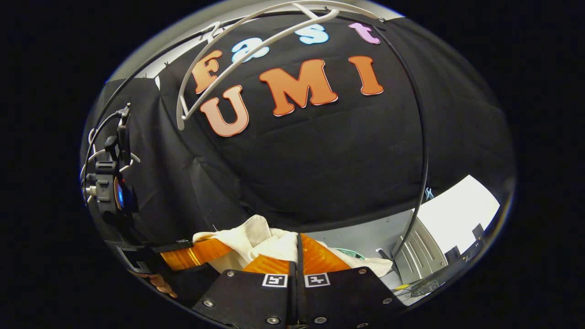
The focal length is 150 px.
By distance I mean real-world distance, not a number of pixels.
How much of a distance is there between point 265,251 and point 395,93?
42.41 inches

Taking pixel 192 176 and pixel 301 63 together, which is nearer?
pixel 301 63

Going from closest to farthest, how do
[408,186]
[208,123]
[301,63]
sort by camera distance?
[301,63], [208,123], [408,186]

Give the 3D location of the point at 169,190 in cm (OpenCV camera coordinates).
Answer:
(-77.5, 15.8, 65.7)

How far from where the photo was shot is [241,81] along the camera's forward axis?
67.2cm

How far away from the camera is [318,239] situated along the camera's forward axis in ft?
3.725

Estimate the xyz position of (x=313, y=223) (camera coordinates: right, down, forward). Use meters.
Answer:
(0.179, 0.559, 1.197)

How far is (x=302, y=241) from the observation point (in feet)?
0.404

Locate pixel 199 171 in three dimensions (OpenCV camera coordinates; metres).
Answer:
(-0.688, 0.029, 0.908)

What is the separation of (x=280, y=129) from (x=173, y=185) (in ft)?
2.641

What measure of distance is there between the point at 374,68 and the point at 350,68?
0.575 feet

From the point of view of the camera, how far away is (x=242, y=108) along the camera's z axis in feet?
2.494

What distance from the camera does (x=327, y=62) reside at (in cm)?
60.3

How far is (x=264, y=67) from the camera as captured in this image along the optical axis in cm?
63.0

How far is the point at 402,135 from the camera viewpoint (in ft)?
2.552

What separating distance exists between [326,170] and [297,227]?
721 millimetres

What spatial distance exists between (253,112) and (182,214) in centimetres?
85.9

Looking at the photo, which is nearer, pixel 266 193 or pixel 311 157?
pixel 311 157

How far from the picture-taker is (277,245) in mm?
116

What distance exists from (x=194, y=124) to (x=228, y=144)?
1.151ft

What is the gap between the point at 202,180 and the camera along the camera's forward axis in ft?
2.984

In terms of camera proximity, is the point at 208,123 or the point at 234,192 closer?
the point at 208,123

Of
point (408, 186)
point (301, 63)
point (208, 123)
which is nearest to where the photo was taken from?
point (301, 63)
